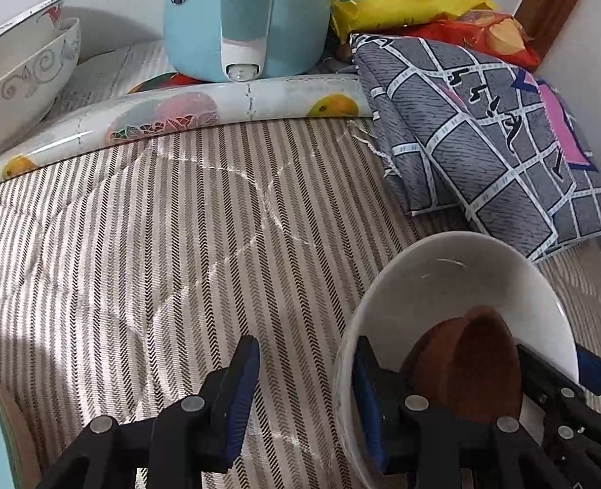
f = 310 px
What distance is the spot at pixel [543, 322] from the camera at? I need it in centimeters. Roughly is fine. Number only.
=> 11
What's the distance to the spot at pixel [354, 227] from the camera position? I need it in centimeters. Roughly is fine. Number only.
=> 18
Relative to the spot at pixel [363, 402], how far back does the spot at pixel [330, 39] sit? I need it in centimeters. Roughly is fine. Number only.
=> 17
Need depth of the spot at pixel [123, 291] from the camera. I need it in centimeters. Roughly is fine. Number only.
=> 14
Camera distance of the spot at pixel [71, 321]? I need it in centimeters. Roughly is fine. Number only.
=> 13
